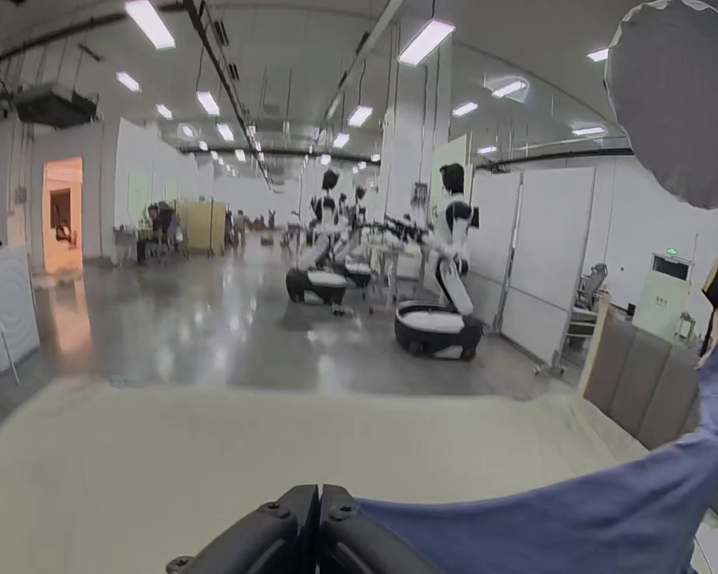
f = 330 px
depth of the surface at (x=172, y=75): 19.6 feet
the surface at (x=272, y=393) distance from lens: 3.0 feet
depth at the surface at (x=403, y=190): 19.7 feet
